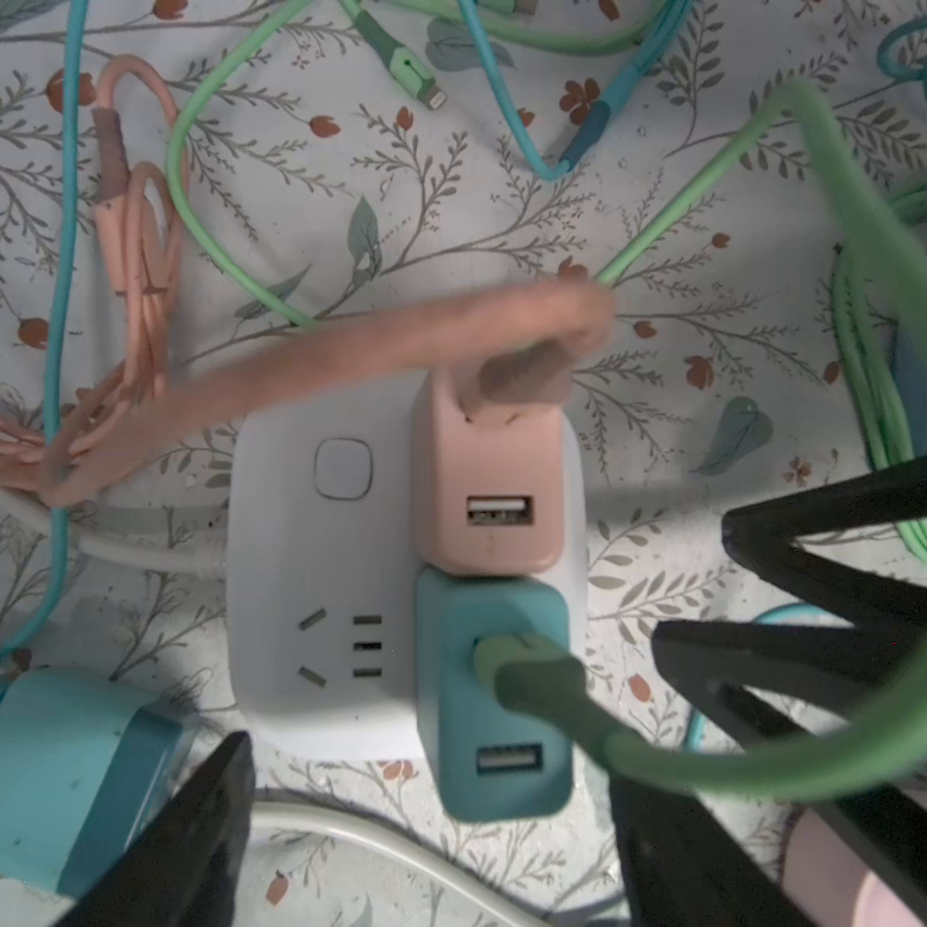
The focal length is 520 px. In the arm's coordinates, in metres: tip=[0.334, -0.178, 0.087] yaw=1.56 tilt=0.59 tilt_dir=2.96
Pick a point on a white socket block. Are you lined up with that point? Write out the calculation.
White socket block: at (322, 578)
Going straight down, the gripper lands at: (425, 765)
Error right in the image: about -0.021 m
Error up in the image: about 0.028 m
Image right, in the arm's axes = (cos(yaw), sin(yaw)) = (cos(1.56), sin(1.56)) = (0.011, 1.000)
Image up, in the arm's axes = (-sin(yaw), cos(yaw)) = (-1.000, 0.011)
Move = error right * image right + error up * image up = -0.021 * (0.011, 1.000) + 0.028 * (-1.000, 0.011) = (-0.028, -0.021) m
Target = tip + move = (0.334, -0.178) + (-0.028, -0.021) = (0.306, -0.199) m
Distance to move = sqrt((-0.028)^2 + (-0.021)^2) = 0.035 m
Lined up (within 0.02 m)? 0.035 >= 0.02, so no
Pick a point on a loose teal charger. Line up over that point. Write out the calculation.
Loose teal charger: at (49, 771)
Going straight down, the gripper lands at: (425, 765)
Error right in the image: about -0.089 m
Error up in the image: about -0.017 m
Image right, in the arm's axes = (cos(yaw), sin(yaw)) = (cos(1.56), sin(1.56)) = (0.011, 1.000)
Image up, in the arm's axes = (-sin(yaw), cos(yaw)) = (-1.000, 0.011)
Move = error right * image right + error up * image up = -0.089 * (0.011, 1.000) + (-0.017) * (-1.000, 0.011) = (0.016, -0.089) m
Target = tip + move = (0.334, -0.178) + (0.016, -0.089) = (0.350, -0.267) m
Distance to move = sqrt(0.016^2 + (-0.089)^2) = 0.090 m
Lined up already (within 0.02 m)? 0.090 >= 0.02, so no
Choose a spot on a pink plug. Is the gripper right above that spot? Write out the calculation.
Pink plug: at (486, 481)
Going straight down, the gripper lands at: (425, 765)
Error right in the image: about 0.010 m
Error up in the image: about 0.047 m
Image right, in the arm's axes = (cos(yaw), sin(yaw)) = (cos(1.56), sin(1.56)) = (0.011, 1.000)
Image up, in the arm's axes = (-sin(yaw), cos(yaw)) = (-1.000, 0.011)
Move = error right * image right + error up * image up = 0.010 * (0.011, 1.000) + 0.047 * (-1.000, 0.011) = (-0.047, 0.011) m
Target = tip + move = (0.334, -0.178) + (-0.047, 0.011) = (0.287, -0.167) m
Distance to move = sqrt((-0.047)^2 + 0.011^2) = 0.048 m
Lined up (within 0.02 m)? 0.048 >= 0.02, so no
